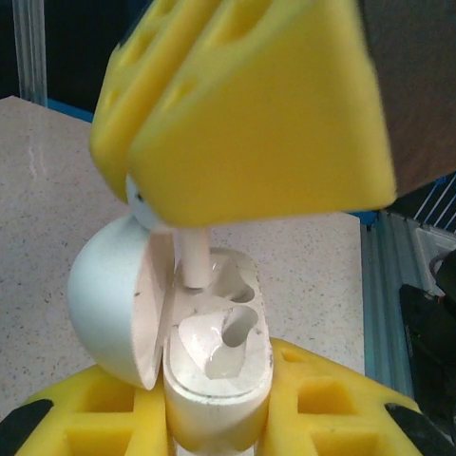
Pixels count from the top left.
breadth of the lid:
1.7 cm
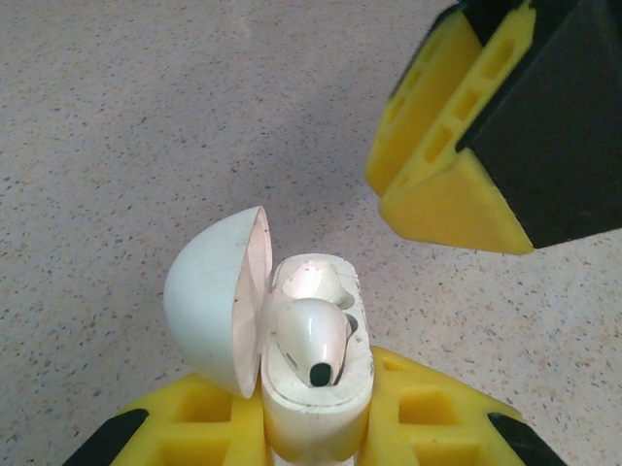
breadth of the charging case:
4.5 cm
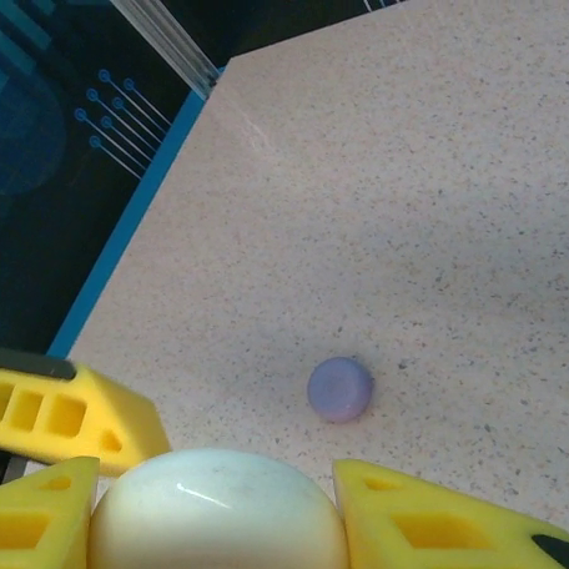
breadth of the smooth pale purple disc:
4.7 cm
